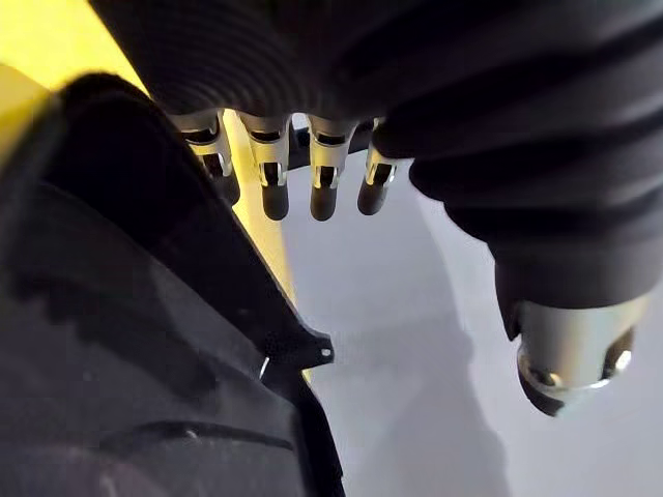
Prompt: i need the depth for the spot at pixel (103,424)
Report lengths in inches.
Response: Approximately 4.1 in.

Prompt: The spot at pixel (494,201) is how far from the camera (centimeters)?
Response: The depth is 7.5 cm.

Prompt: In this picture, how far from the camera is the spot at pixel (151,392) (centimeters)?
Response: I'd estimate 12.7 cm.

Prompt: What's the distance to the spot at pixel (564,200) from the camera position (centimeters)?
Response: About 7.0 cm from the camera.

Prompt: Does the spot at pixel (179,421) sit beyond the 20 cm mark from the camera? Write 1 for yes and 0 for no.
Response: 0

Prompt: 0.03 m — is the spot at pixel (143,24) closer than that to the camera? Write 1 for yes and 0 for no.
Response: 0

